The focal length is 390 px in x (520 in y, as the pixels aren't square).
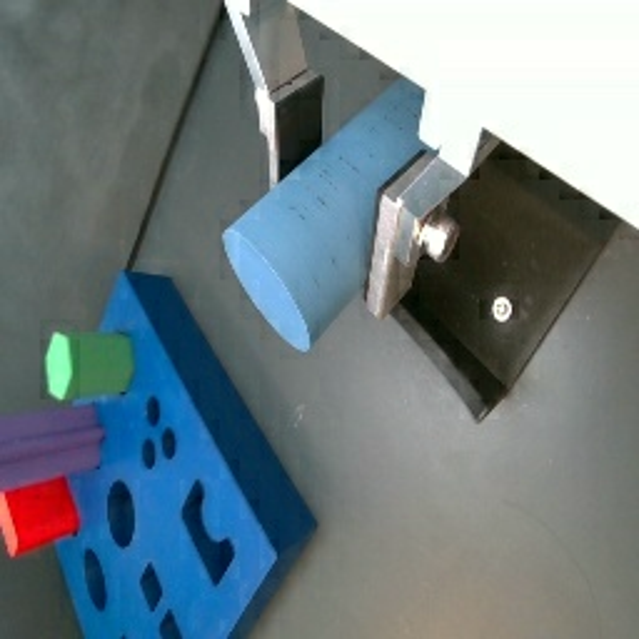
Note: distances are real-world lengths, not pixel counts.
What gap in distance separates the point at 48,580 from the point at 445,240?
1.688 ft

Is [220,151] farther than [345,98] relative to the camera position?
Yes

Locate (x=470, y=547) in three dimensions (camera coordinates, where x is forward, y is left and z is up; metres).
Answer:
(0.228, -0.093, -0.099)

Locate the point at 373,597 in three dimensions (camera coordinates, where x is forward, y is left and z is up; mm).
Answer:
(260, -41, -138)

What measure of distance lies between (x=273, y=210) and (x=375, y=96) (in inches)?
6.59

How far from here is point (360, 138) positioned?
0.151 meters

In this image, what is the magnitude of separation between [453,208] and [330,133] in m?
0.103

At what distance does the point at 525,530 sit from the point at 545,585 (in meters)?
0.022

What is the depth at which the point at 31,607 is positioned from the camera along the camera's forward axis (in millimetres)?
411

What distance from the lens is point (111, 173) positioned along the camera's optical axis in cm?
37.7

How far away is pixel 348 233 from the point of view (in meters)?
0.137

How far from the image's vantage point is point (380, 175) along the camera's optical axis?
145 mm

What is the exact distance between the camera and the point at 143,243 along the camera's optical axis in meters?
0.406

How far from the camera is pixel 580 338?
7.89 inches

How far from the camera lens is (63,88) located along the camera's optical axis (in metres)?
0.346

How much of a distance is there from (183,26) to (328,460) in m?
0.304

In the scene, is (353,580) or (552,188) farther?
(353,580)

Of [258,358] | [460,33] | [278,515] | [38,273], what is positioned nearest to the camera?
[460,33]

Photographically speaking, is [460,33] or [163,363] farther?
[163,363]

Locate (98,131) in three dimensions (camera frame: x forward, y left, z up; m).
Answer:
(0.362, 0.199, 0.134)

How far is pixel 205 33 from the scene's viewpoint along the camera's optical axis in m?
0.346

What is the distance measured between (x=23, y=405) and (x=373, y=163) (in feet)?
1.583

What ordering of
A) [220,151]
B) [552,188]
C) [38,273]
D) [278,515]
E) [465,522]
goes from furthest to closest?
1. [38,273]
2. [220,151]
3. [278,515]
4. [465,522]
5. [552,188]
